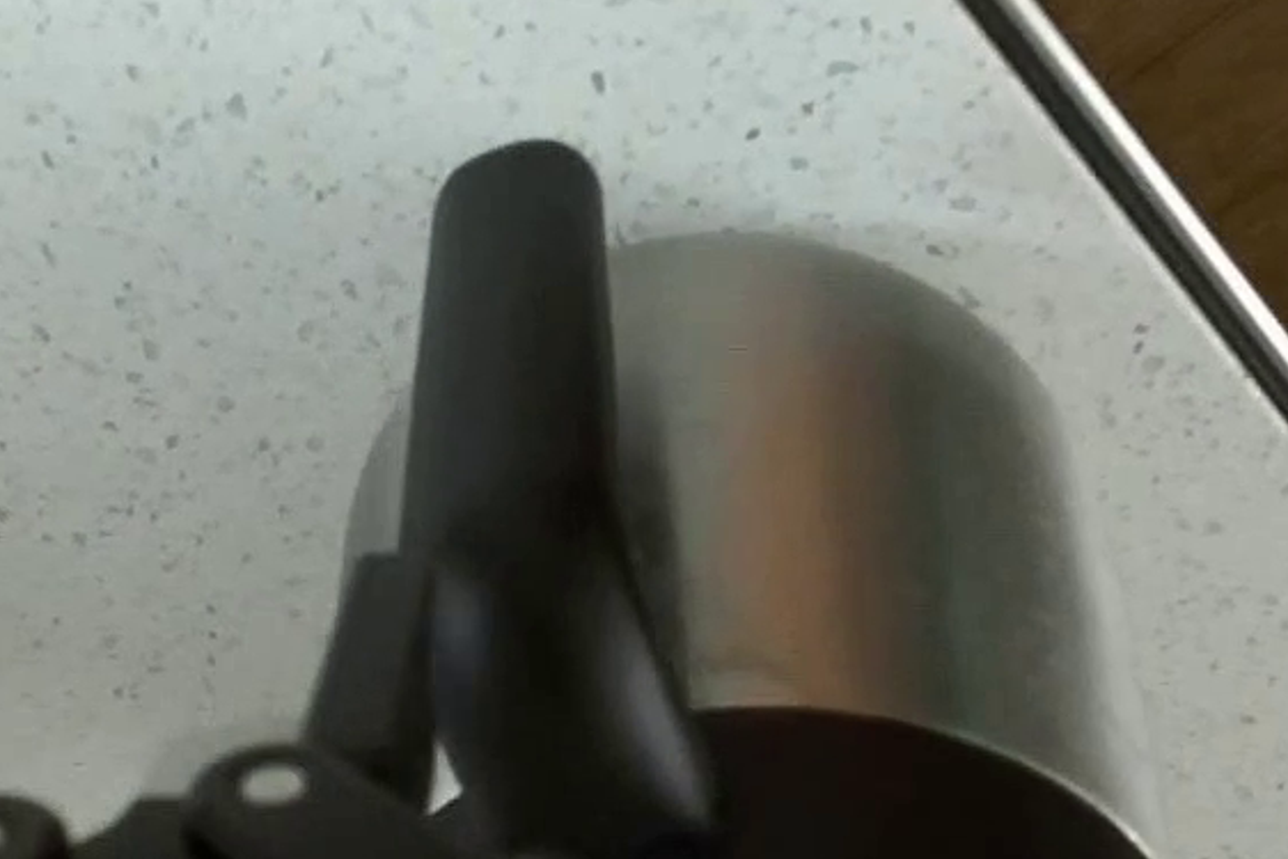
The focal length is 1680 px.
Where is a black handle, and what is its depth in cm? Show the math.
Pixel: (560, 715)
Opposite edges: (403, 541), (615, 503)
Size in pixels = sqrt((615 - 403)**2 + (541 - 503)**2) = 215 px
Physical size ~ 2.6 cm
Distance = focal length * physical size / size in pixels = 1680 * 2.6 / 215 = 20.3 cm
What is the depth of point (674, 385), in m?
0.292
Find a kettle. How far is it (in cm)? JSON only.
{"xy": [713, 491], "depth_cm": 26.9}
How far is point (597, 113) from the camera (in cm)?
32.3
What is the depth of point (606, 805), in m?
0.192
